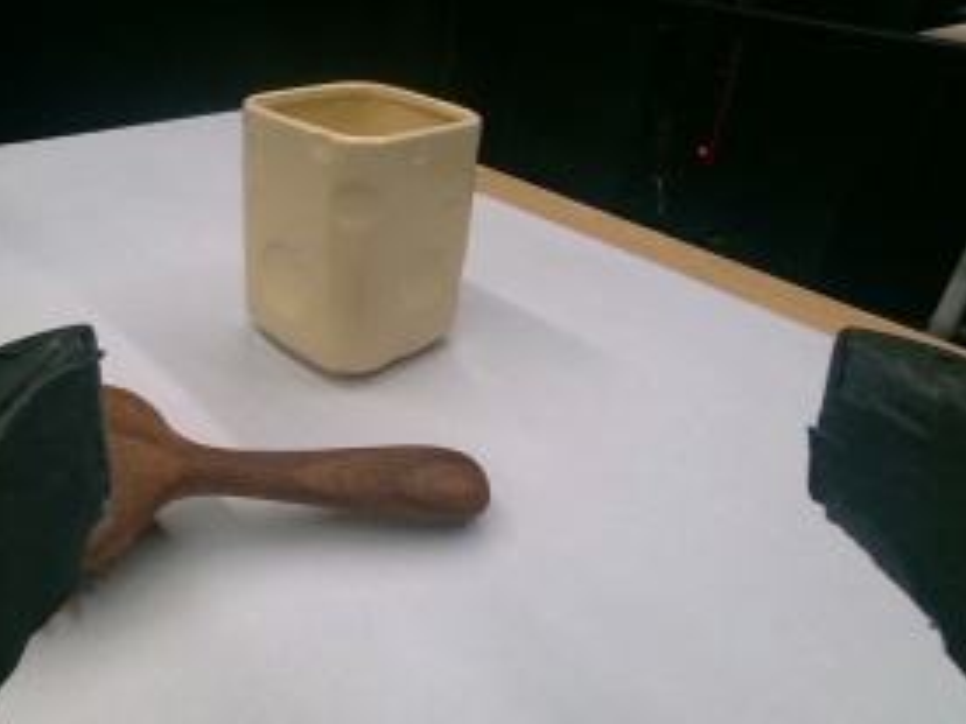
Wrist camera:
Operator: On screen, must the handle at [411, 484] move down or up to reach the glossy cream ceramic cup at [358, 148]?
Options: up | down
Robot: up
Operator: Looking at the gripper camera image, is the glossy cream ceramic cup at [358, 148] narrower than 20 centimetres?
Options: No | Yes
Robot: Yes
